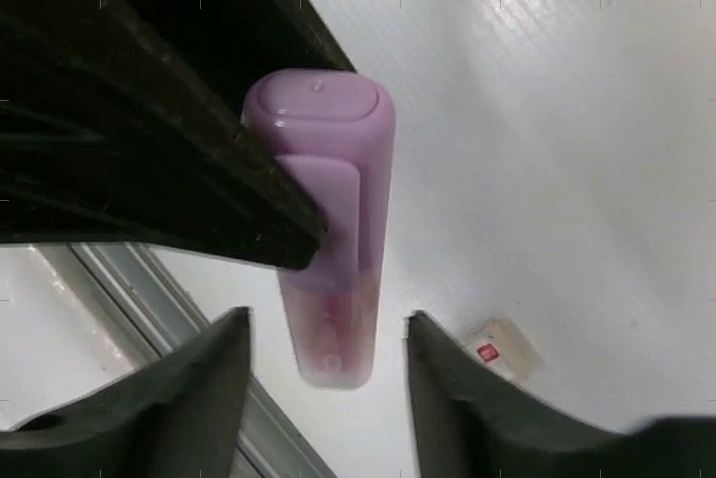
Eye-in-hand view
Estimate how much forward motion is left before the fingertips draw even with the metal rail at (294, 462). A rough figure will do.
5 centimeters.
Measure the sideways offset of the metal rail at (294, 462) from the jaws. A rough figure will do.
3 centimeters left.
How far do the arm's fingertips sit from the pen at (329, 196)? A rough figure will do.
7 centimeters.
